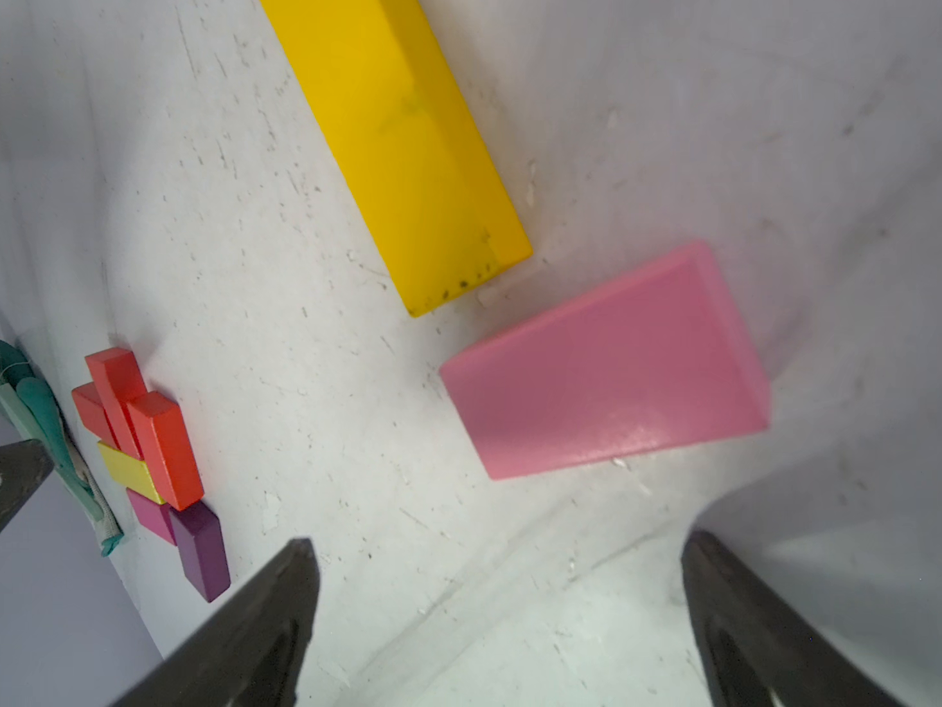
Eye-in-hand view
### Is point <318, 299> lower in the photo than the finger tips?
No.

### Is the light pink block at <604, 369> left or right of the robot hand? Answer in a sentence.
Relative to my fingers, the light pink block at <604, 369> is on my right.

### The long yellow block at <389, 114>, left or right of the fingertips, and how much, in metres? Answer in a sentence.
The lateral shift required before the jaws line up with the long yellow block at <389, 114> is 0.023 metres left.

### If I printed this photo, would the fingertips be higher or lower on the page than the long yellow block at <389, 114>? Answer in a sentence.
The fingertips are lower in the photo.

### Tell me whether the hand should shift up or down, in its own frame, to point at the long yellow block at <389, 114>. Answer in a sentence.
In the end effector's frame, the vertical direction toward the long yellow block at <389, 114> is up.

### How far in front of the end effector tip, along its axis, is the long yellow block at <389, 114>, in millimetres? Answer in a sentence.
To be level with the long yellow block at <389, 114>, the gripper must still advance 33 millimetres.

